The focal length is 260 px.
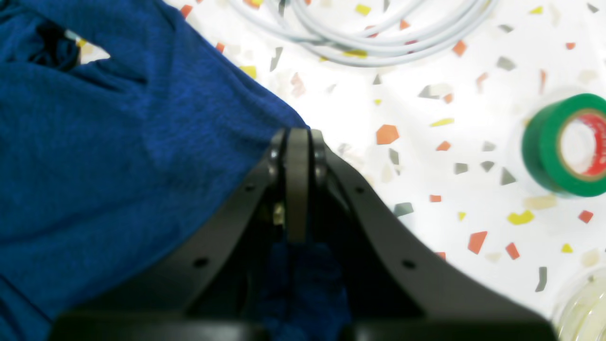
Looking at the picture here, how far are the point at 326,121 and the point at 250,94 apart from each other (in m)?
0.049

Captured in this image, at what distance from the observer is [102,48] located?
158mm

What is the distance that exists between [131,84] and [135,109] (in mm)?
19

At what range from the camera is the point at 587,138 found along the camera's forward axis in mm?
138

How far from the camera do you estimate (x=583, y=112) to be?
13.3 centimetres

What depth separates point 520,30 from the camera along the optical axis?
145 millimetres

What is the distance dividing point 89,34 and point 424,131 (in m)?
0.212

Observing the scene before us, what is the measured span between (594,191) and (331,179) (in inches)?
5.78

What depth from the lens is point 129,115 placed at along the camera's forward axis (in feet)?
0.482

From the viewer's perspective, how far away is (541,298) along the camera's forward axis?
146 mm

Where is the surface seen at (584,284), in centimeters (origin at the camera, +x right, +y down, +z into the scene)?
(15.9, 6.4, 14.3)

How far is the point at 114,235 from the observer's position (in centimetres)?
15.0

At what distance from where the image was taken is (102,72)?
0.156 m

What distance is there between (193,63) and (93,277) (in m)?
0.139

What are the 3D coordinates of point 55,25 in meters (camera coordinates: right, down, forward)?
(-0.166, -0.097, 0.170)

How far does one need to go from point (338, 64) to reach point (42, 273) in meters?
0.222

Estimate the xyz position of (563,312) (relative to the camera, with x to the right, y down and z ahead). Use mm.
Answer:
(148, 81, 145)

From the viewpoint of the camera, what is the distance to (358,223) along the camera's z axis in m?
0.070
